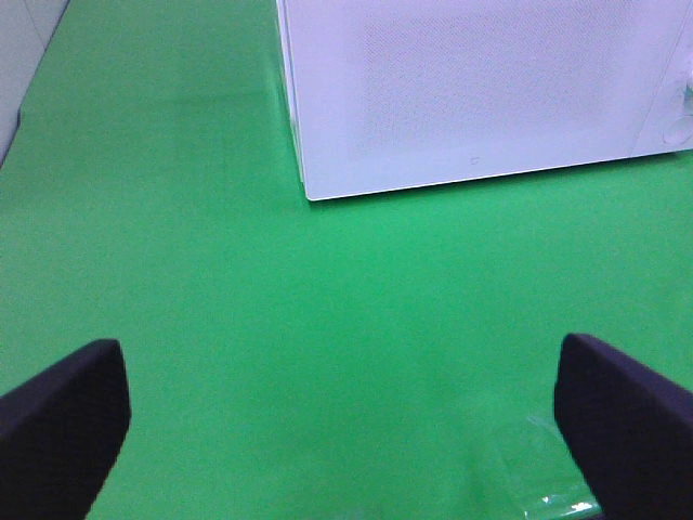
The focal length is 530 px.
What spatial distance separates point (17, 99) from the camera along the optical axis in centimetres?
78.2

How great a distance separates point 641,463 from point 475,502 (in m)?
0.29

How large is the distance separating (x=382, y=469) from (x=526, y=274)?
22.4 cm

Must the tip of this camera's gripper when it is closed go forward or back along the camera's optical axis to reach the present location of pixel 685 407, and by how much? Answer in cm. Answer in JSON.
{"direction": "back", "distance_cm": 3.4}

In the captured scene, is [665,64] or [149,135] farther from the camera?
[149,135]

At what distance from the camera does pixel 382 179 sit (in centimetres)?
56.4

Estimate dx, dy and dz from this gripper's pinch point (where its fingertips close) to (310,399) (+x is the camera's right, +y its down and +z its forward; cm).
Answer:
(-2.6, 9.3, 28.9)

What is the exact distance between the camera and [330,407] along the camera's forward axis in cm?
40.4

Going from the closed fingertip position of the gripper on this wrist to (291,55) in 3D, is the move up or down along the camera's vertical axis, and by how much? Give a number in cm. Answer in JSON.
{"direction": "up", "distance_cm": 18.5}

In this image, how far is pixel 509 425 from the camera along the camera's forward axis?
0.39 meters

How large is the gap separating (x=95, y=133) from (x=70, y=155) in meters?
0.05

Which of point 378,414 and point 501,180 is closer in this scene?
point 378,414

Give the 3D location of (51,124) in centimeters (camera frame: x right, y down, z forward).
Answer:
(-39.5, -15.2, 72.8)

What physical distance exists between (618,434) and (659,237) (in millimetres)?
488

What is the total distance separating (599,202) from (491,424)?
0.944 ft

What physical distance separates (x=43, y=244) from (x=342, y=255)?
1.010 feet

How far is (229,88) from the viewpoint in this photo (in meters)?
0.78

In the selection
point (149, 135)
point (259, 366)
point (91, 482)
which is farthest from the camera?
point (149, 135)

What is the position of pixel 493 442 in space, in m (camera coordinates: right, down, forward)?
(0.105, 0.145, 0.379)

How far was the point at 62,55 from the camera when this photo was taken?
88.3 cm

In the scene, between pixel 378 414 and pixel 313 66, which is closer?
pixel 378 414

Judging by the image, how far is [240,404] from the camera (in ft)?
1.34

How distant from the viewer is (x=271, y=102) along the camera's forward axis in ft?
2.44

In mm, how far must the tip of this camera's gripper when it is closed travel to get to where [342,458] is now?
283

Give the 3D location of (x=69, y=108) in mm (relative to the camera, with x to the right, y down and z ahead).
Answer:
(-384, -179, 755)

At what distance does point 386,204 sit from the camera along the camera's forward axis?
573 mm

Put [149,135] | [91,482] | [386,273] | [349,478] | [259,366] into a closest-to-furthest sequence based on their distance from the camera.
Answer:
1. [91,482]
2. [349,478]
3. [259,366]
4. [386,273]
5. [149,135]
